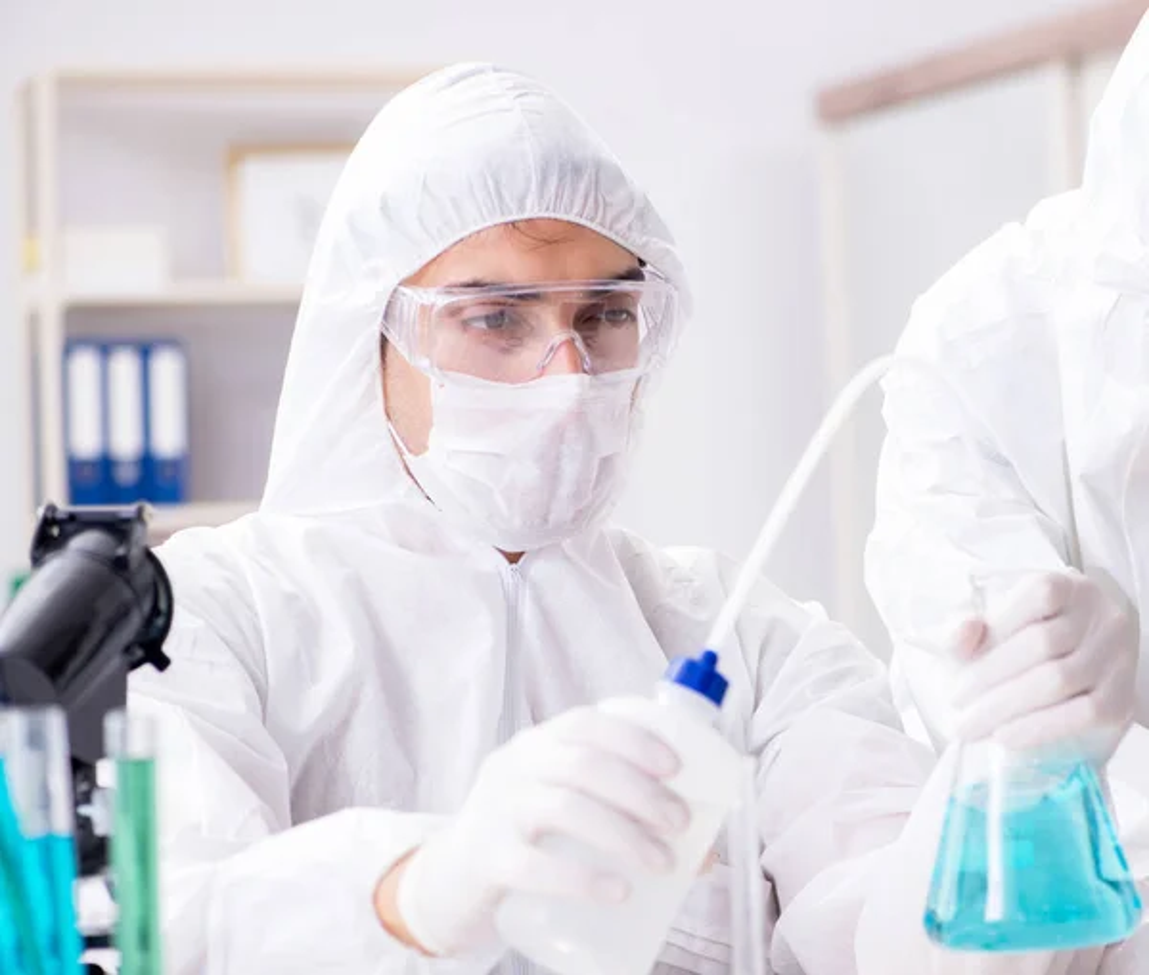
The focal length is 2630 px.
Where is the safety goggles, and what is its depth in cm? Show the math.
Position in the image: (533, 326)
Endpoints: (383, 330), (675, 318)
Apparent size = √((675 − 383)² + (330 − 318)²) = 292 px
True size ≈ 18.0 cm
Distance = focal length × true size ÷ apparent size = 2630 × 18.0 ÷ 292 = 162.1 cm
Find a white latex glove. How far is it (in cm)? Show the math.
Position in the image: (531, 807)
Endpoints: (405, 918), (669, 749)
Apparent size = √((669 − 405)² + (918 − 749)²) = 313 px
True size ≈ 14.2 cm
Distance = focal length × true size ÷ apparent size = 2630 × 14.2 ÷ 313 = 119.3 cm
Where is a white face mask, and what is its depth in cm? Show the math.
Position in the image: (527, 454)
Endpoints: (416, 479), (630, 431)
Apparent size = √((630 − 416)² + (479 − 431)²) = 219 px
True size ≈ 13.6 cm
Distance = focal length × true size ÷ apparent size = 2630 × 13.6 ÷ 219 = 163.3 cm
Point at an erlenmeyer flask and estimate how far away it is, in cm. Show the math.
Position in the image: (1025, 849)
Endpoints: (975, 577), (1044, 949)
Apparent size = √((1044 − 975)² + (949 − 577)²) = 378 px
True size ≈ 17.7 cm
Distance = focal length × true size ÷ apparent size = 2630 × 17.7 ÷ 378 = 123.2 cm
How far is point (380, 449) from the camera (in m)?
1.664
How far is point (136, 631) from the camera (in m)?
1.229
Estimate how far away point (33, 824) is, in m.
1.134
